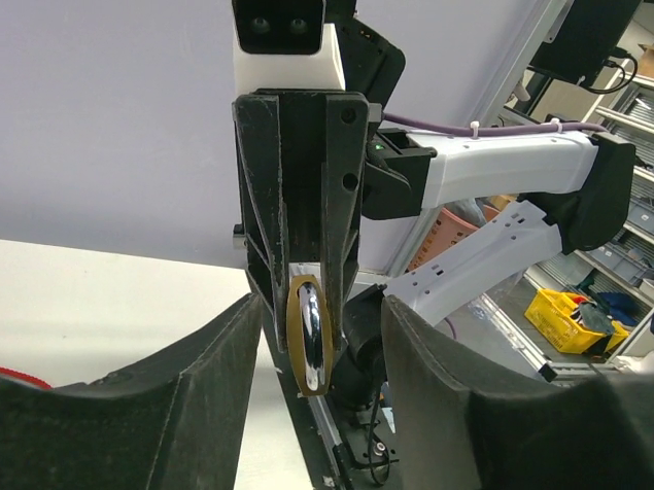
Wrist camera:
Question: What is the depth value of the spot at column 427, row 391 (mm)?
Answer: 78 millimeters

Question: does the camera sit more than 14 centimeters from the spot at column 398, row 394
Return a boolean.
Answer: False

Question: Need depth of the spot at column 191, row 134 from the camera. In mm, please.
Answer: 588 millimeters

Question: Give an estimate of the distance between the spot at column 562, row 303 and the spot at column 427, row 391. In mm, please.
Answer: 3523 millimeters

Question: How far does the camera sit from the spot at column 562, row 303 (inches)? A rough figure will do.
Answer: 121 inches

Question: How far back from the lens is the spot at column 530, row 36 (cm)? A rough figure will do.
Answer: 66 centimeters

